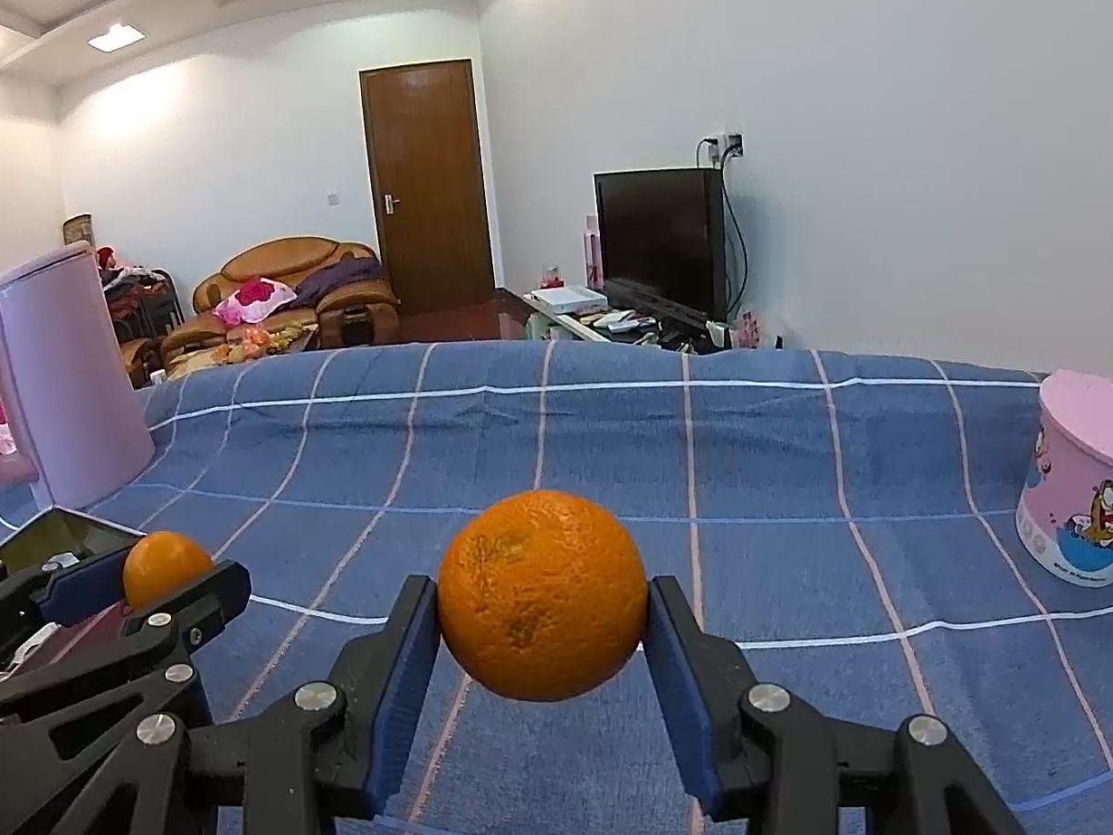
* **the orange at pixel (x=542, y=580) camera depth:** 10 cm
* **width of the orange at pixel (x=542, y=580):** 4 cm
